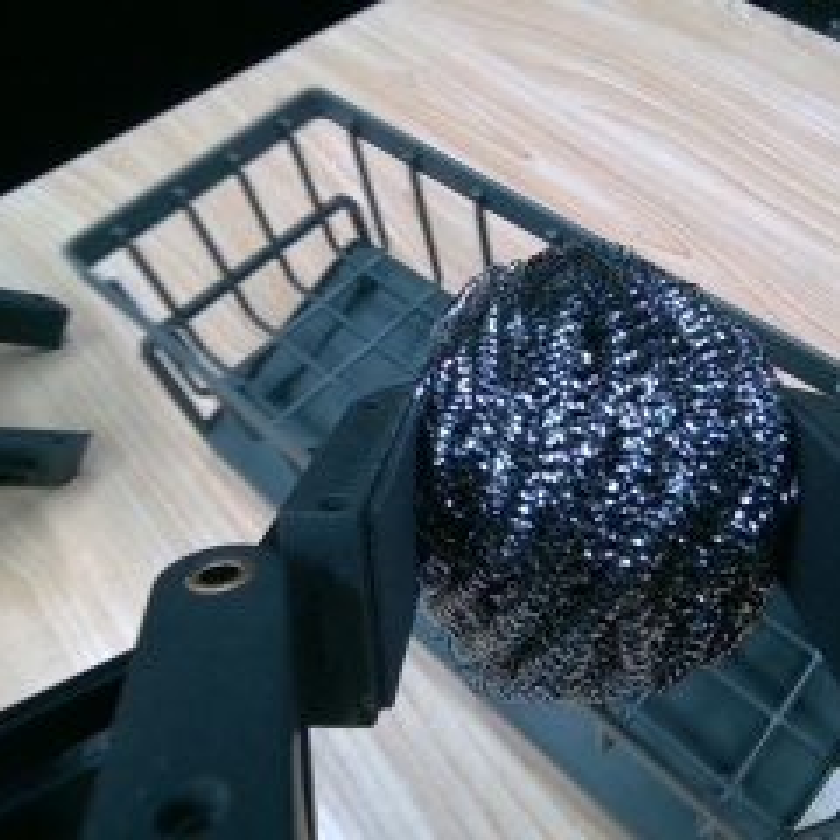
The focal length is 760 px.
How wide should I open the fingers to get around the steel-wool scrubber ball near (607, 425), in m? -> 0.045 metres
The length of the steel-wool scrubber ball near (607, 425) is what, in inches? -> 2.6 inches
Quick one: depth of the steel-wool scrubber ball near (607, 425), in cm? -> 9.2 centimetres
